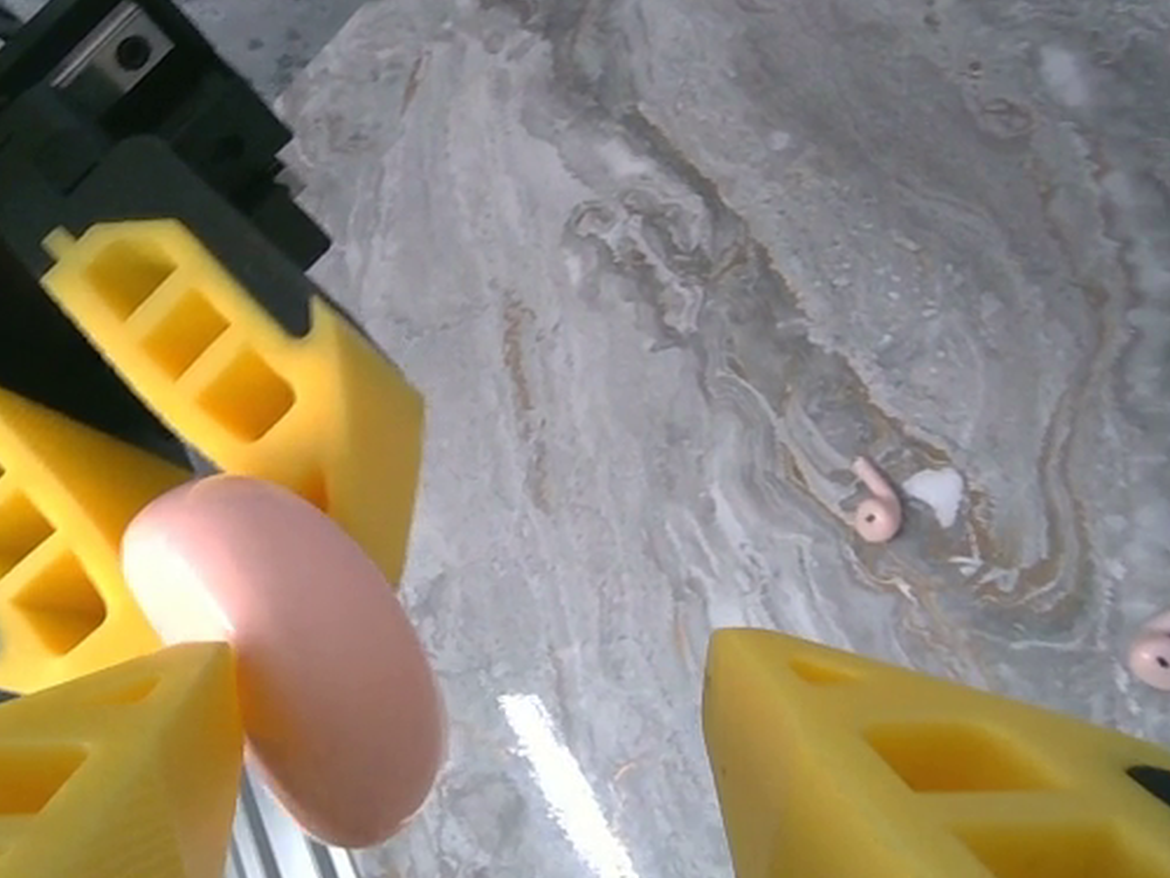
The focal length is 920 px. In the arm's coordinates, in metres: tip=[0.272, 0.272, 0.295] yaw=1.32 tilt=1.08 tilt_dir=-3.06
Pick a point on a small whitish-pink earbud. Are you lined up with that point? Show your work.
Small whitish-pink earbud: pixel (1159, 659)
Where the gripper would land if lowered vertically: (919, 804)
Error right in the image: about 0.078 m
Error up in the image: about 0.037 m
Image right, in the arm's axes = (cos(yaw), sin(yaw)) = (cos(1.32), sin(1.32)) = (0.248, 0.969)
Image up, in the arm's axes = (-sin(yaw), cos(yaw)) = (-0.969, 0.248)
Move = error right * image right + error up * image up = 0.078 * (0.248, 0.969) + 0.037 * (-0.969, 0.248) = (-0.017, 0.085) m
Target = tip + move = (0.272, 0.272) + (-0.017, 0.085) = (0.255, 0.357) m
Distance to move = sqrt((-0.017)^2 + 0.085^2) = 0.087 m
Lined up (within 0.02 m)? 0.087 >= 0.02, so no
